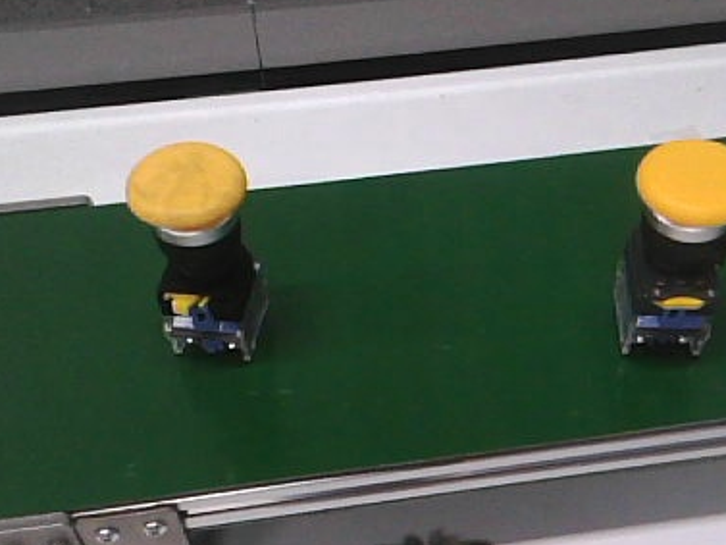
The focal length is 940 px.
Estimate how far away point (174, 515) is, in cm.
31.9
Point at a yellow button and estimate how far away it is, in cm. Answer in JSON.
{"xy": [189, 183], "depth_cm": 30.0}
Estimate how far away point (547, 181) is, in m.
0.411
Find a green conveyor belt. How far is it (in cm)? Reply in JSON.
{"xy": [438, 326], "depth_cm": 36.3}
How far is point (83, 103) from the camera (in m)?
0.554
